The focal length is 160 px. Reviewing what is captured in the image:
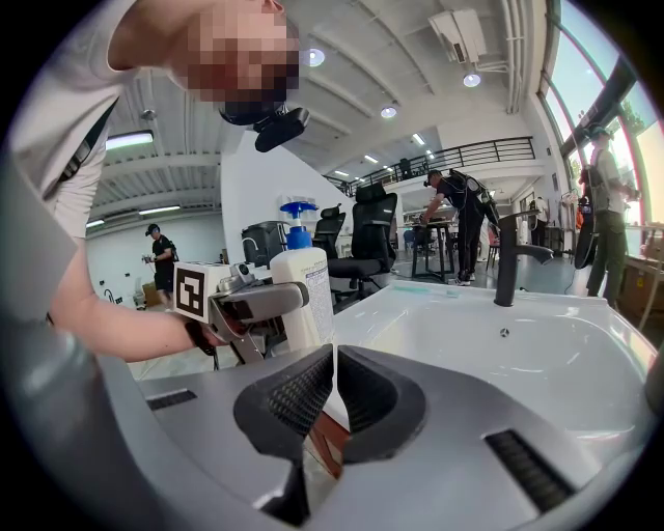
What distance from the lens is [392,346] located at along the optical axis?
258 millimetres

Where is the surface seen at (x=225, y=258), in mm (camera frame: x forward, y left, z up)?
(2752, 2224, 175)

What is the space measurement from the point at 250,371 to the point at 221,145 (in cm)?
336.9

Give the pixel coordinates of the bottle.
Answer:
[319, 301]

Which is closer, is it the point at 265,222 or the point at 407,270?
the point at 265,222

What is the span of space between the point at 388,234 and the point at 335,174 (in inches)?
296.22

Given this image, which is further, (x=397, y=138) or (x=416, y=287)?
(x=397, y=138)

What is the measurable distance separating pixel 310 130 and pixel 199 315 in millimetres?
7610

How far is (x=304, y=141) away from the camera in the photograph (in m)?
5.68

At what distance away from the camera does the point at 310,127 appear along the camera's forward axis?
4.98 m

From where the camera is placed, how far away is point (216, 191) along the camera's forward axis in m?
3.48

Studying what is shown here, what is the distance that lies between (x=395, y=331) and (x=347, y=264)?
887mm

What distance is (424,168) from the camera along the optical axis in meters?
4.79

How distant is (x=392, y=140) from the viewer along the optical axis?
197.83 inches

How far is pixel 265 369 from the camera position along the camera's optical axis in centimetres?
7.2

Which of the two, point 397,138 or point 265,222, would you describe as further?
point 397,138

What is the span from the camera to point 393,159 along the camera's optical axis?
5982mm

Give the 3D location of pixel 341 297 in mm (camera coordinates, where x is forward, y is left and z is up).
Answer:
(1641, -57, -316)

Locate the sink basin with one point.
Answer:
[498, 352]
